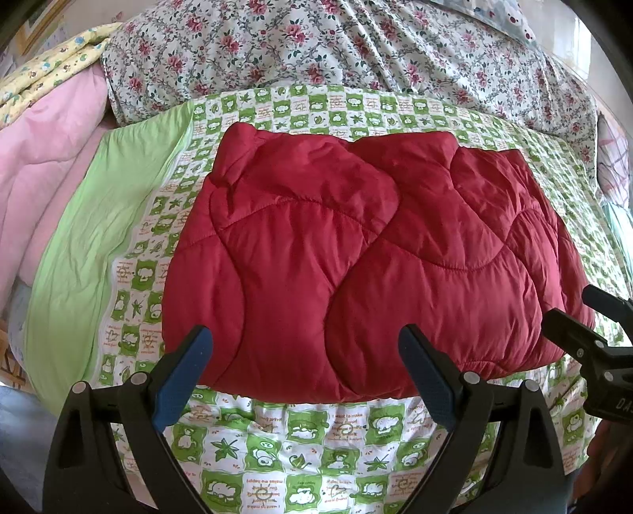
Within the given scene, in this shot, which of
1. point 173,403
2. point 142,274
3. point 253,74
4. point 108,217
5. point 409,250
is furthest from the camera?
point 253,74

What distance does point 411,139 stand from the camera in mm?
249

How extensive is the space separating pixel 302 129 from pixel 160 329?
444 mm

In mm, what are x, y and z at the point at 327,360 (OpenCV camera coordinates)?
(16, 72, 162)

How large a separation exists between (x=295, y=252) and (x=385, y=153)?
0.550ft

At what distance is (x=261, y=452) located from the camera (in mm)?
183

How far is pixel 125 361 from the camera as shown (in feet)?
0.768

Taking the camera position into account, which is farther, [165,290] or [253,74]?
[253,74]

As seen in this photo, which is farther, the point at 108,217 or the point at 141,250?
the point at 108,217

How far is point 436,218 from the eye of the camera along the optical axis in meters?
0.191

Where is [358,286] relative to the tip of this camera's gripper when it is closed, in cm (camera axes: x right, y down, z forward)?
(3.9, -1.5, 4.8)

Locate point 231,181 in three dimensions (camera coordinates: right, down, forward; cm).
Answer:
(-8.2, -8.7, 25.5)

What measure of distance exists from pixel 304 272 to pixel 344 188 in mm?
95

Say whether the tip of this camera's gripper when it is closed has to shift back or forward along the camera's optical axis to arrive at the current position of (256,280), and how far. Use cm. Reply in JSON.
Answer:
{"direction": "forward", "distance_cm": 5.7}

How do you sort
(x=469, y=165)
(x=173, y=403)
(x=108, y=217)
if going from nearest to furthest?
(x=173, y=403) → (x=469, y=165) → (x=108, y=217)

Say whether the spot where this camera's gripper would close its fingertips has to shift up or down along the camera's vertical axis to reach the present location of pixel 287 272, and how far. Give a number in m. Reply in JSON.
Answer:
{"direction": "up", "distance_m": 0.024}

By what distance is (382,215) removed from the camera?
0.206m

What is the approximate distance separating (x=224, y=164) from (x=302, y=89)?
0.337m

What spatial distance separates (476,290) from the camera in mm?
156

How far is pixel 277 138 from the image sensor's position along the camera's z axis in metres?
0.276

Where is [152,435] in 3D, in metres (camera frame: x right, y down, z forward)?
(-0.041, 0.047, 0.043)

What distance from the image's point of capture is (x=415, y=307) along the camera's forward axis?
16.0 cm

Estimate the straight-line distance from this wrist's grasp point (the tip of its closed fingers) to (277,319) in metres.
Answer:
0.049

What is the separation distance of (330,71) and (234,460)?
67.8 centimetres

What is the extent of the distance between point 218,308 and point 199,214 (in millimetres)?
105

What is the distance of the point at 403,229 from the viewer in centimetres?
19.4
